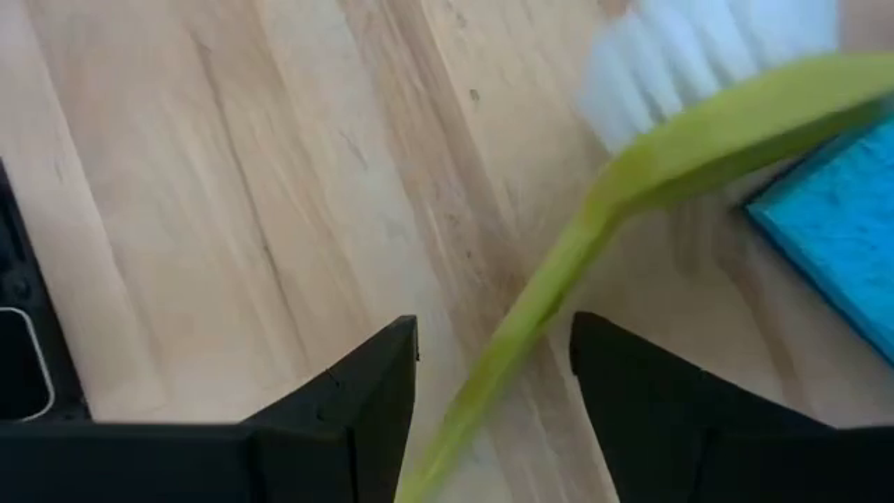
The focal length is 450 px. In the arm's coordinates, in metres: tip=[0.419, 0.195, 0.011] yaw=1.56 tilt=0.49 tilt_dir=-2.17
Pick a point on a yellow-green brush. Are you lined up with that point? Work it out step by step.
Yellow-green brush: pixel (657, 197)
Spot straight below the gripper: (494, 329)
Gap right in the picture: about 0.035 m
Gap up in the picture: about 0.031 m
Picture right, in the arm's axes = (cos(yaw), sin(yaw)) = (cos(1.56), sin(1.56)) = (0.011, 1.000)
Picture up, in the arm's axes = (-sin(yaw), cos(yaw)) = (-1.000, 0.011)
Move = gap right * picture right + gap up * picture up = 0.035 * (0.011, 1.000) + 0.031 * (-1.000, 0.011) = (-0.031, 0.035) m
Target = tip + move = (0.419, 0.195) + (-0.031, 0.035) = (0.388, 0.230) m
Distance to move = sqrt((-0.031)^2 + 0.035^2) = 0.047 m
Lined up (within 0.02 m)? 0.047 >= 0.02, so no
